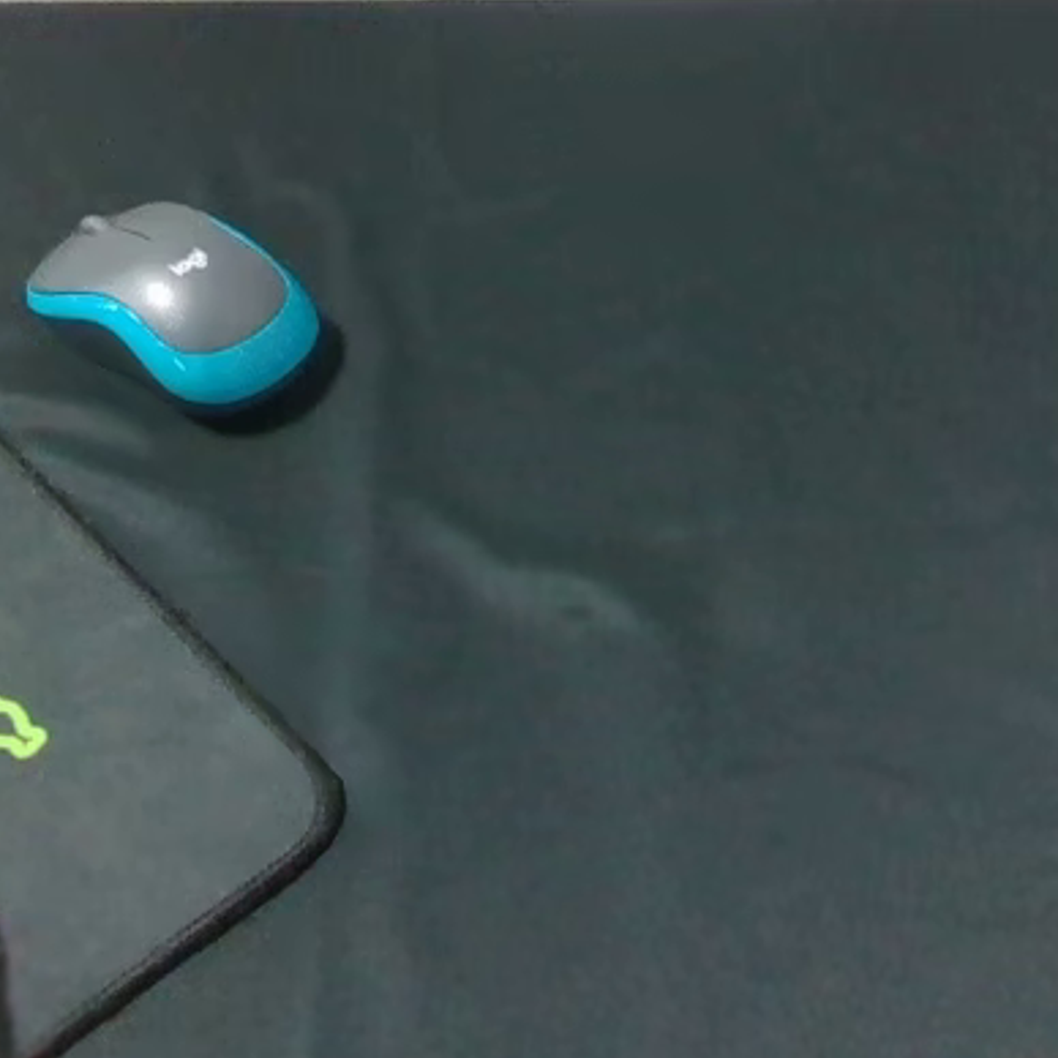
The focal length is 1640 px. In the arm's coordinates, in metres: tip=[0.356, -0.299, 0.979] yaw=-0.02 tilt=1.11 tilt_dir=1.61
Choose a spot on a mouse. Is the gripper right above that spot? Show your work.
Mouse: pixel (175, 309)
Going straight down, the gripper lands: below the picture
Error right in the picture ≈ -0.135 m
Error up in the picture ≈ 0.305 m
Picture right, in the arm's axes = (cos(yaw), sin(yaw)) = (cos(-0.02), sin(-0.02)) = (1.000, -0.020)
Picture up, in the arm's axes = (-sin(yaw), cos(yaw)) = (0.020, 1.000)
Move = error right × picture right + error up × picture up = -0.135 × (1.000, -0.020) + 0.305 × (0.020, 1.000) = (-0.129, 0.308) m
New position = tip + move = (0.356, -0.299) + (-0.129, 0.308) = (0.227, 0.009) m
Distance to move = √((-0.129)² + 0.308²) = 0.334 m
Lined up (within 0.02 m)? 0.334 ≥ 0.02, so no
